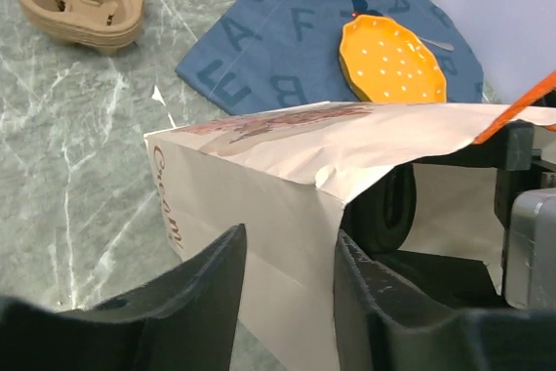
Straight-line range from the fingertips to the paper bag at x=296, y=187: 2 centimeters.
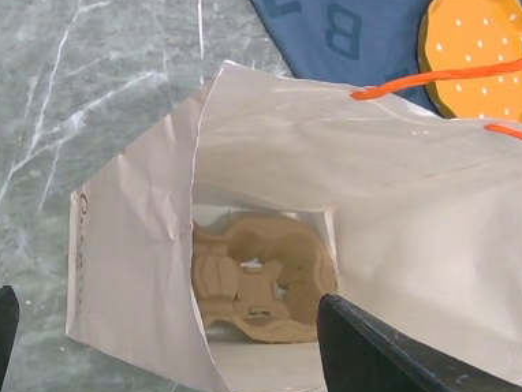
Straight-line range from the fingertips to the paper bag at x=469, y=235: 24 centimeters.
